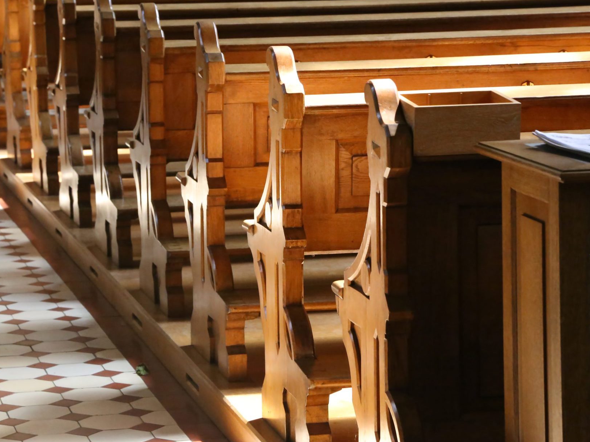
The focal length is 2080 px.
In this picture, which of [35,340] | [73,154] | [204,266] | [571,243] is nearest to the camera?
[571,243]

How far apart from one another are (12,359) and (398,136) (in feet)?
13.6

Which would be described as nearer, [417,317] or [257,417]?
[417,317]

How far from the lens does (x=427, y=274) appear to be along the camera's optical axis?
16.1ft

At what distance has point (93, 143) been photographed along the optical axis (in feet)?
34.2

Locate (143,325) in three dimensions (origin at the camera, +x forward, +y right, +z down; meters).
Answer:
(8.85, -0.65, 0.45)

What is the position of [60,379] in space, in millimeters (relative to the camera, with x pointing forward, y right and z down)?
(8032, -905, 612)

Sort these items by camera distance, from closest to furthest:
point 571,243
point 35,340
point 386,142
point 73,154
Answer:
1. point 571,243
2. point 386,142
3. point 35,340
4. point 73,154

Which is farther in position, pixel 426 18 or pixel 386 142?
pixel 426 18

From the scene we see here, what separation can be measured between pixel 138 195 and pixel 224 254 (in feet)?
6.39

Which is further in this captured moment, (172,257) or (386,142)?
(172,257)

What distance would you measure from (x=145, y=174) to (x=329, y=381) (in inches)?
124

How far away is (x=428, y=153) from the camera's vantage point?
4.65 meters

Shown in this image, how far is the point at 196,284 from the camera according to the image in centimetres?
767

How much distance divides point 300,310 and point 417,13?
4.83 metres

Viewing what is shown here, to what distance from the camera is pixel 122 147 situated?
11.1 meters

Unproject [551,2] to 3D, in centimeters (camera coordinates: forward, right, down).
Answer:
(1141, 141, -120)

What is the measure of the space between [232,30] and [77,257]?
6.79ft

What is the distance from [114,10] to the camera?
10.8 metres

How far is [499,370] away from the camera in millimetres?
5106

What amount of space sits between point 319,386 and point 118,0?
6177 mm

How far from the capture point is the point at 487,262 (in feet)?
16.4

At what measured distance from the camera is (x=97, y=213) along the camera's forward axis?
10.5 metres
